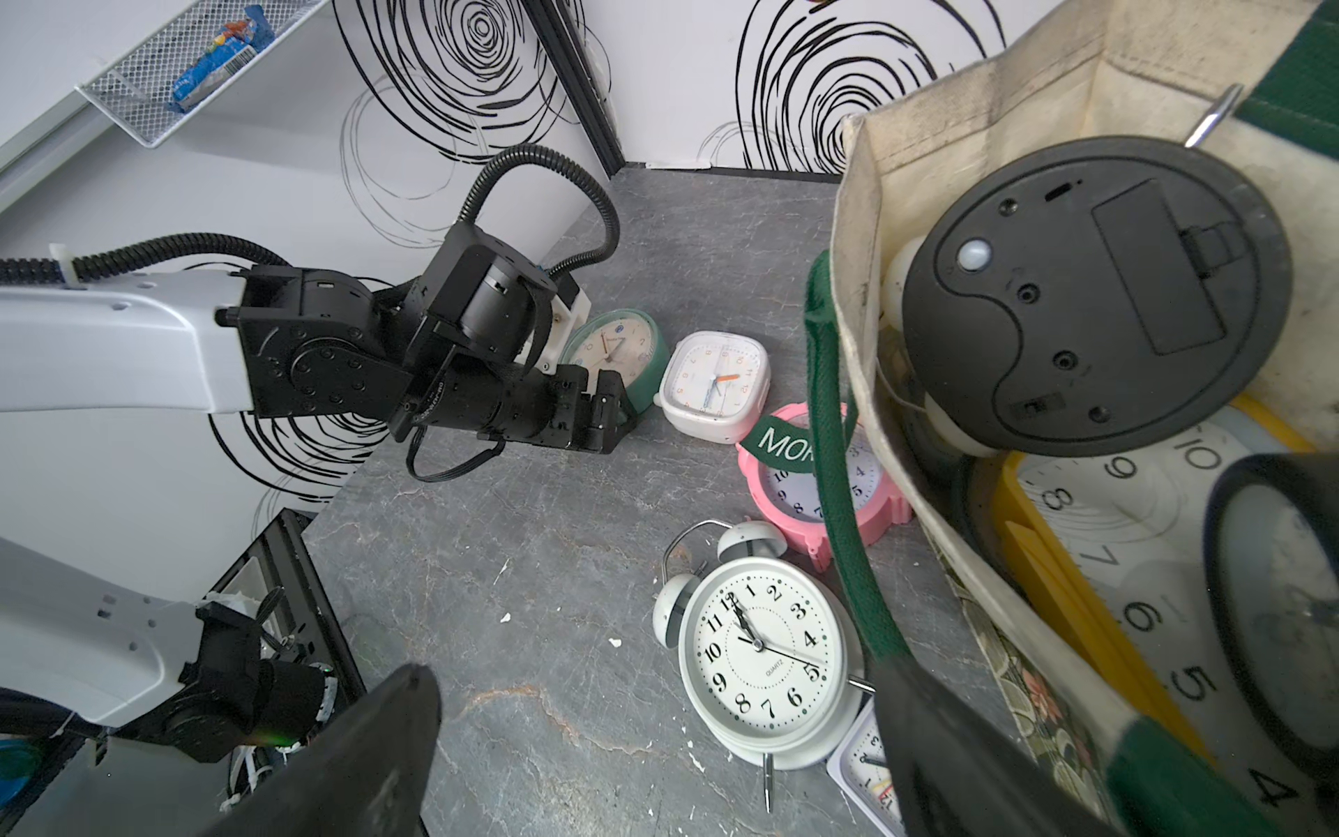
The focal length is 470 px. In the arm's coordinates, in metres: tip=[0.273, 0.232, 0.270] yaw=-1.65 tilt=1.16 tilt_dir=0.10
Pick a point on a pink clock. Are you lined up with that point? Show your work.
Pink clock: at (783, 492)
Spot straight below the gripper: (816, 764)
Gap right in the image ≈ 0.008 m (measured in the arm's xy plane; from this camera angle, the point appears left of the landing spot)
Gap up in the image ≈ 0.158 m
Image right, in the arm's axes = (cos(yaw), sin(yaw)) = (cos(-1.65), sin(-1.65)) = (-0.079, -0.997)
Image up, in the arm's axes = (-sin(yaw), cos(yaw)) = (0.997, -0.079)
Move = gap right × image right + gap up × image up = 0.008 × (-0.079, -0.997) + 0.158 × (0.997, -0.079) = (0.157, -0.020) m
Goal = tip + move = (0.273, 0.232) + (0.157, -0.020) = (0.430, 0.212) m
Distance to move = √(0.157² + (-0.020)²) = 0.158 m
Lined up (within 0.02 m)? 0.158 ≥ 0.02, so no
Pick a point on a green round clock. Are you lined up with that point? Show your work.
Green round clock: at (602, 347)
Spot straight below the gripper: (816, 764)
Gap right in the image ≈ -0.149 m
Gap up in the image ≈ 0.338 m
Image right, in the arm's axes = (cos(yaw), sin(yaw)) = (cos(-1.65), sin(-1.65)) = (-0.079, -0.997)
Image up, in the arm's axes = (-sin(yaw), cos(yaw)) = (0.997, -0.079)
Move = gap right × image right + gap up × image up = -0.149 × (-0.079, -0.997) + 0.338 × (0.997, -0.079) = (0.349, 0.122) m
Goal = tip + move = (0.273, 0.232) + (0.349, 0.122) = (0.622, 0.354) m
Distance to move = √(0.349² + 0.122²) = 0.370 m
Lined up (within 0.02 m)? 0.370 ≥ 0.02, so no
